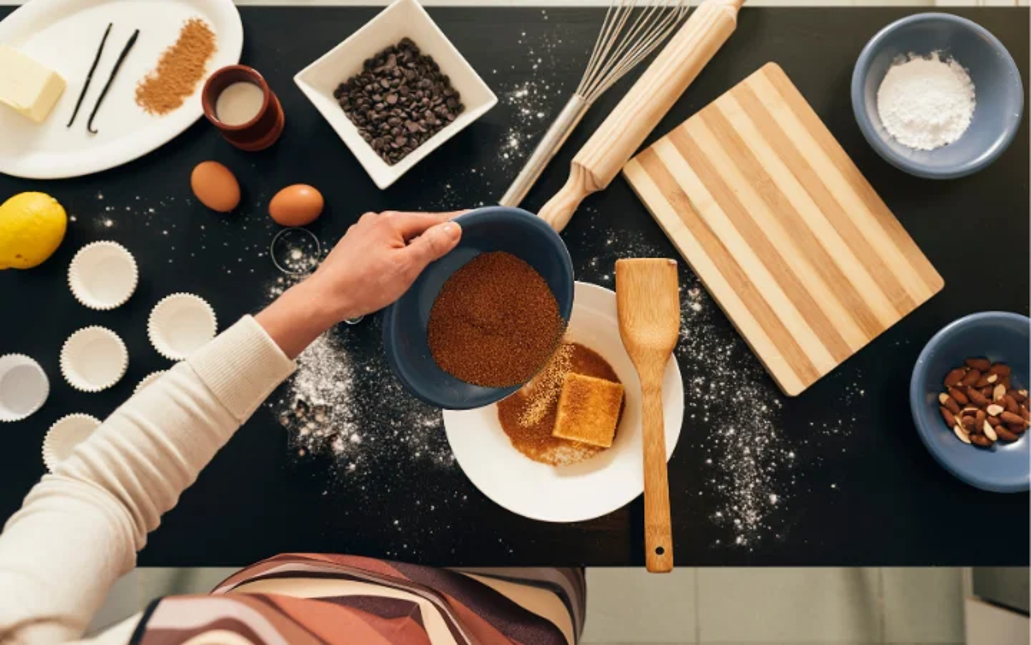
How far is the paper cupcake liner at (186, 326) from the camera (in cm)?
101.2
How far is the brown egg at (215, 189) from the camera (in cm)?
100.7
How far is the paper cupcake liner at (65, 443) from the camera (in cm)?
98.6
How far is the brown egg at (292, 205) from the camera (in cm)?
100.6
